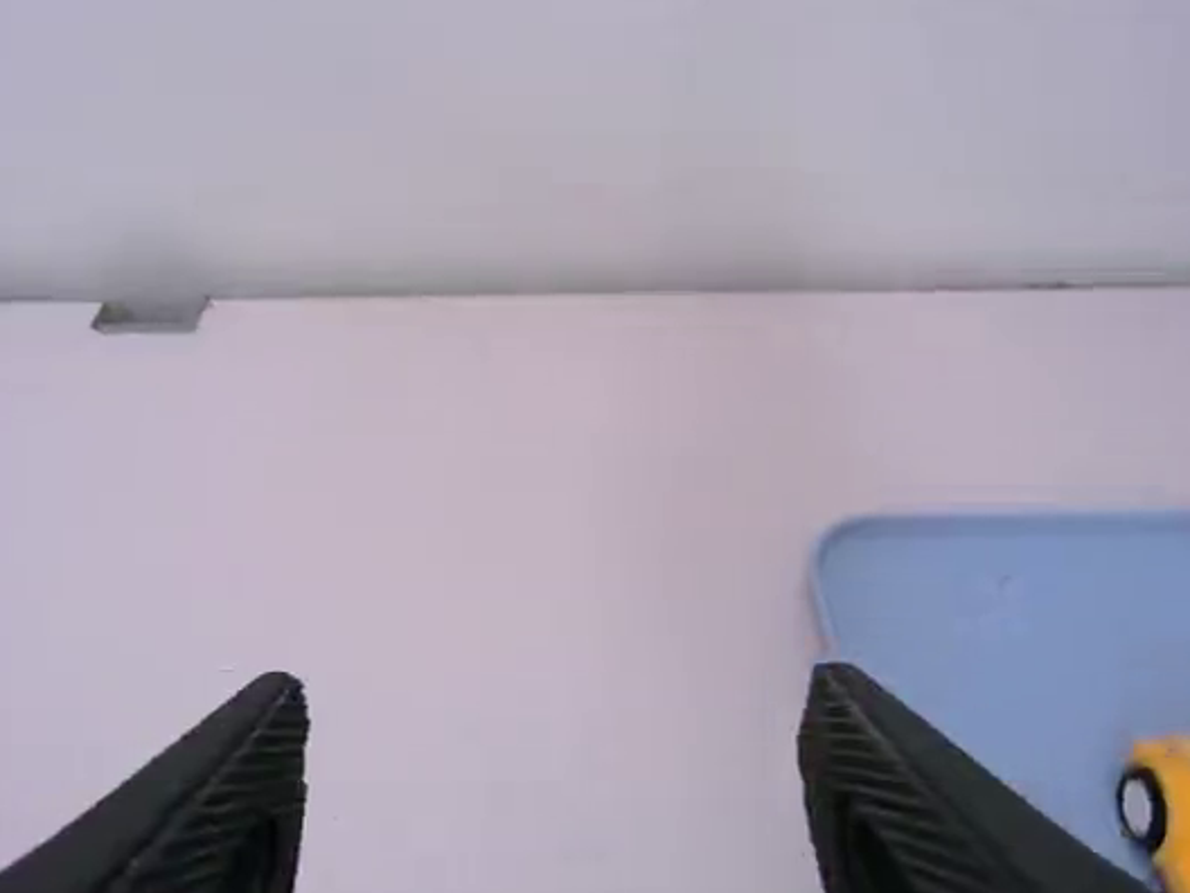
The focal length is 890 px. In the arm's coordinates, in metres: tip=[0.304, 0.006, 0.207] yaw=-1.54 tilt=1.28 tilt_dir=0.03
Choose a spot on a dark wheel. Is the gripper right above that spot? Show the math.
Dark wheel: at (1141, 808)
Spot straight below the gripper: below the picture
Offset right in the picture ≈ 0.215 m
Offset up in the picture ≈ 0.088 m
Picture right, in the arm's axes = (cos(yaw), sin(yaw)) = (cos(-1.54), sin(-1.54)) = (0.031, -1.000)
Picture up, in the arm's axes = (-sin(yaw), cos(yaw)) = (1.000, 0.031)
Move = offset right × picture right + offset up × picture up = 0.215 × (0.031, -1.000) + 0.088 × (1.000, 0.031) = (0.095, -0.212) m
Goal = tip + move = (0.304, 0.006) + (0.095, -0.212) = (0.399, -0.206) m
Length of the move = √(0.095² + (-0.212)²) = 0.232 m
Lined up (within 0.02 m)? 0.232 ≥ 0.02, so no
